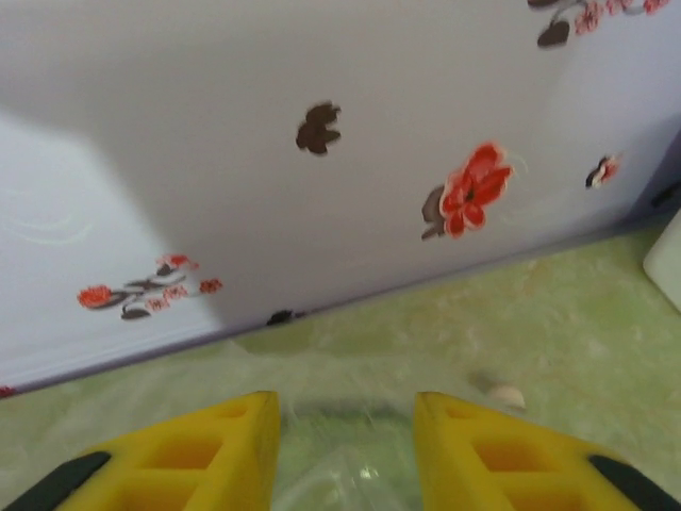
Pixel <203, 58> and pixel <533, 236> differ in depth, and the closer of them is pixel <203, 58>.
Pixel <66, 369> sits 416mm from the camera.
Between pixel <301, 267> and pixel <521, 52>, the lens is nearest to pixel <521, 52>.
